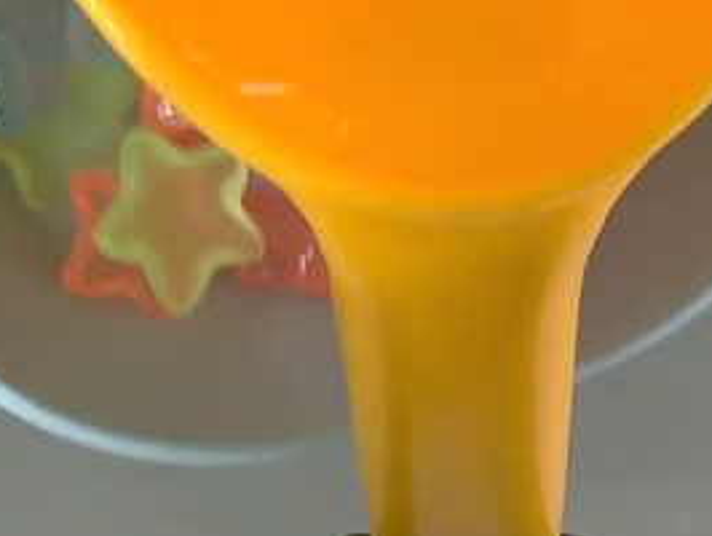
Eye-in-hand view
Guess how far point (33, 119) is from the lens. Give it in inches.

Roughly 4.7 inches.

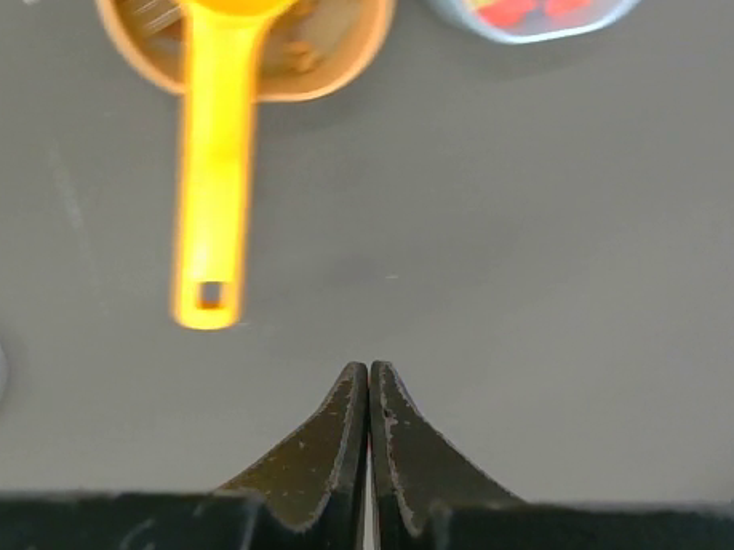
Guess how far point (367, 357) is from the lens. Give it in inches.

Roughly 14.4 inches.

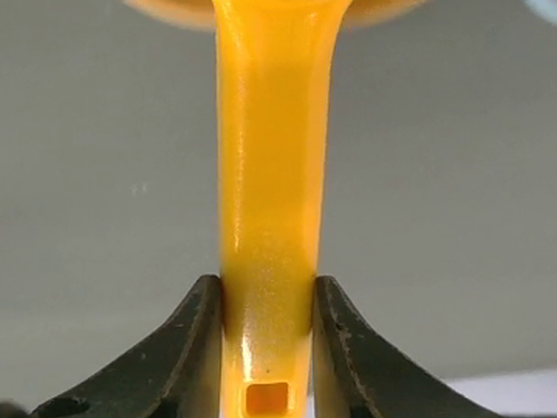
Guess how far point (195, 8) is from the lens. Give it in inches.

Roughly 5.2 inches.

